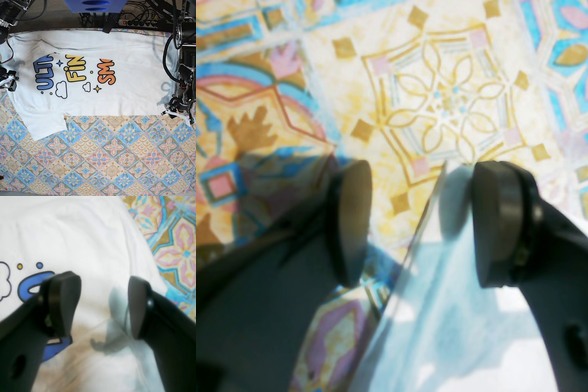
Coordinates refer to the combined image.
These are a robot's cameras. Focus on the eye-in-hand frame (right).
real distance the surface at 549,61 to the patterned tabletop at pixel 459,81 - 3.9 cm.
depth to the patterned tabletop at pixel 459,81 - 10.7 cm.
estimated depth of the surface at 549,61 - 10.9 cm.
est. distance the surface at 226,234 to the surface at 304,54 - 6.4 cm.
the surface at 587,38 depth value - 11.0 cm.
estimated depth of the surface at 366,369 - 10.8 cm.
